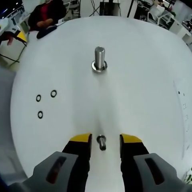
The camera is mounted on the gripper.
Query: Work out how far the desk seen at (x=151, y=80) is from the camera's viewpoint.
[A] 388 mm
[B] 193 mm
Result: [B]
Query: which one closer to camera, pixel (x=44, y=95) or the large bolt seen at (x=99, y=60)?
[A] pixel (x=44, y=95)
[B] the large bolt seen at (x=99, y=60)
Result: [B]
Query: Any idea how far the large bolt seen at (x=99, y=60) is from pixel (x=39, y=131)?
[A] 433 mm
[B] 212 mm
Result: [B]
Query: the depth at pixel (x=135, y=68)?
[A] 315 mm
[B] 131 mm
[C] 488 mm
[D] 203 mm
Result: [D]
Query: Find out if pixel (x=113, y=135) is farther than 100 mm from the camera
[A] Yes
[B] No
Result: [A]
